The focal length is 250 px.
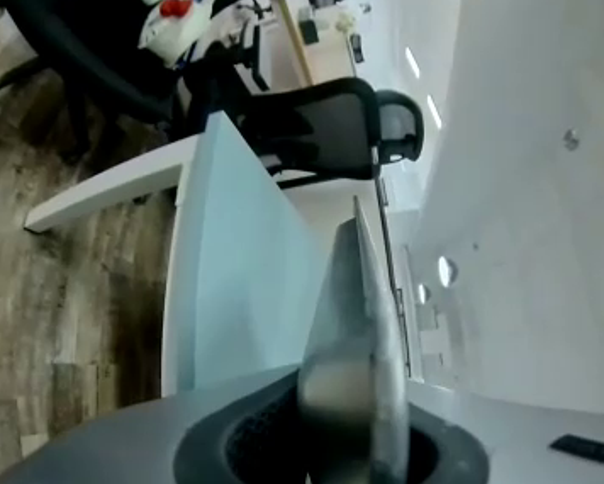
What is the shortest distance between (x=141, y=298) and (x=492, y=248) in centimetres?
485.4

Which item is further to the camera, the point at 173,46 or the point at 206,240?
the point at 173,46

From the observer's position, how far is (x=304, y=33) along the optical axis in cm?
109.3

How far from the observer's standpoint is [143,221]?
106.7 cm

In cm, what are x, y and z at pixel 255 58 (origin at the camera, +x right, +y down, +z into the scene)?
(-12.7, -47.8, 58.4)

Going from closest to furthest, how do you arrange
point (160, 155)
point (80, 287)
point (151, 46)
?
point (160, 155), point (151, 46), point (80, 287)

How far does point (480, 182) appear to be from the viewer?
3385 mm

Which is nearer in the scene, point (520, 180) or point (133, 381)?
point (133, 381)

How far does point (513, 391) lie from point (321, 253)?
474.6cm

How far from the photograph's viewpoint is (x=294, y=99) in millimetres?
698

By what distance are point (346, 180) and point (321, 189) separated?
127 mm

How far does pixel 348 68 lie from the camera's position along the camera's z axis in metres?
1.394

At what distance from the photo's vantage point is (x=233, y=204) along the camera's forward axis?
14.36 inches

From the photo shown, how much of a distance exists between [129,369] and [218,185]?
0.985 meters

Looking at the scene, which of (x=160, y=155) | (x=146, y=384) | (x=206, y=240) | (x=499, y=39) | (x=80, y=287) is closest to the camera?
(x=206, y=240)

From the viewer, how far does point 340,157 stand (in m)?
0.987

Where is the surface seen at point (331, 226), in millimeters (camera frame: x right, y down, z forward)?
(131, -68, 1124)

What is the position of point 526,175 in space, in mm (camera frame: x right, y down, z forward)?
(3144, -939, 2808)

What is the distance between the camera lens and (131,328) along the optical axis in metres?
0.928

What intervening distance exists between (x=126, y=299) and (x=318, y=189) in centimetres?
96.9

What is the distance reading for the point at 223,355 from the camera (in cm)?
28.2

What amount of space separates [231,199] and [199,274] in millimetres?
136

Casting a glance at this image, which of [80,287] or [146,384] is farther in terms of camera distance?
[146,384]
